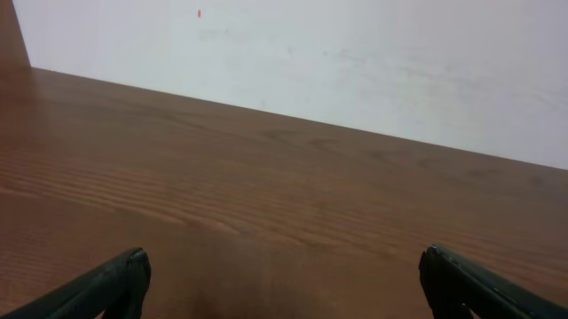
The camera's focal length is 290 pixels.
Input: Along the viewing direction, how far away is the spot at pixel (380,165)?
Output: 20.2 inches
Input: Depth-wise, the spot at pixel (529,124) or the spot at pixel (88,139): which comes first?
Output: the spot at pixel (88,139)
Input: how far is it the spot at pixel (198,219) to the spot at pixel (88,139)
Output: 9.3 inches
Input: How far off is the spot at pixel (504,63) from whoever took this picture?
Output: 21.0 inches
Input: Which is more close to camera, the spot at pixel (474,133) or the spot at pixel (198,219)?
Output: the spot at pixel (198,219)
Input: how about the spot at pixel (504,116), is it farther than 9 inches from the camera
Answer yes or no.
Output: yes
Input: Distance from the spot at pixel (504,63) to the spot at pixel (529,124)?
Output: 5.9 inches
